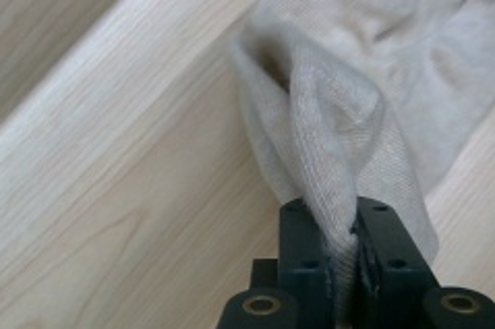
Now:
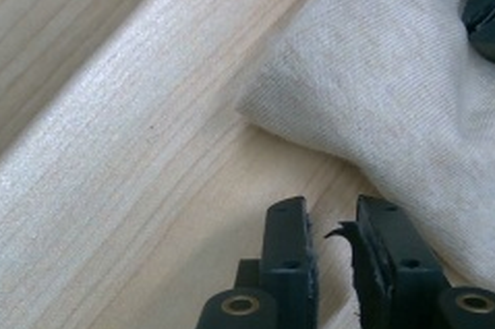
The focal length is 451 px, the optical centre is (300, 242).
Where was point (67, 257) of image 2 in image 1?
[119, 117]
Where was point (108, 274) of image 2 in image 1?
[146, 132]
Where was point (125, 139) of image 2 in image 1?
[163, 37]
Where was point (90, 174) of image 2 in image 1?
[137, 60]
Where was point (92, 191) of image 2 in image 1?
[138, 72]
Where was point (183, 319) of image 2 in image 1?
[196, 170]
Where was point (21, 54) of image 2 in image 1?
out of view
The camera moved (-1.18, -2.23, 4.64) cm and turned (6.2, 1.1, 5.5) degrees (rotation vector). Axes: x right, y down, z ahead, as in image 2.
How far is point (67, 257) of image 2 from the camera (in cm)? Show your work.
Same point in image 1: (119, 117)
Lens distortion: small
Without the rotation = (119, 117) rotated by (-6.2, -1.1, -5.5) degrees = (104, 185)
Shift in y = 185 − 257 = -72 px
Pixels from centre = 185 − 242 = -57 px
Depth = (focal length × move down − pixels from centre × move ahead) ÷ shift = (451 × (-2.23) − (-57) × 4.64) ÷ (-72) = (-1005.73 − (-264.48)) ÷ (-72) = -741.25 ÷ (-72) = 10.3 cm
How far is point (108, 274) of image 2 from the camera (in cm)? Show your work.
Same point in image 1: (146, 132)
Lens distortion: small
Without the rotation = (146, 132) rotated by (-6.2, -1.1, -5.5) degrees = (132, 197)
Shift in y = 197 − 274 = -77 px
Pixels from centre = 197 − 242 = -45 px
Depth = (focal length × move down − pixels from centre × move ahead) ÷ shift = (451 × (-2.23) − (-45) × 4.64) ÷ (-77) = (-1005.73 − (-208.8)) ÷ (-77) = -796.93 ÷ (-77) = 10.3 cm
